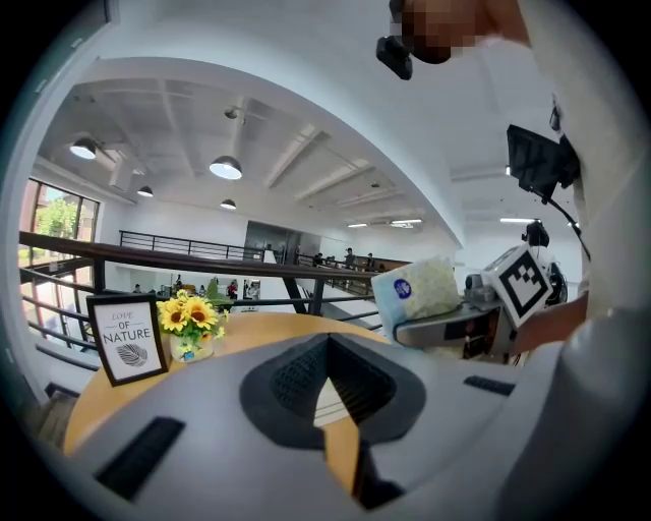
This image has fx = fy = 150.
**Question:** Can you tell how far point (x=364, y=309) is from the camera? A rough figure will do.
**Answer:** Approximately 12 feet

**Question:** In this image, is the packet at (x=416, y=289) over 1 foot away from the camera?
**Answer:** No

**Question:** What's the depth of point (x=367, y=169) in this frame? A rough figure will do.
**Answer:** Approximately 10 feet

**Question:** Depth difference? point (x=416, y=249) vs. point (x=210, y=178). A rough figure will do.
**Answer:** Approximately 4 feet

**Question:** Checking: how far is point (x=214, y=206) from my camera right now? A rough figure will do.
**Answer:** Approximately 14 feet

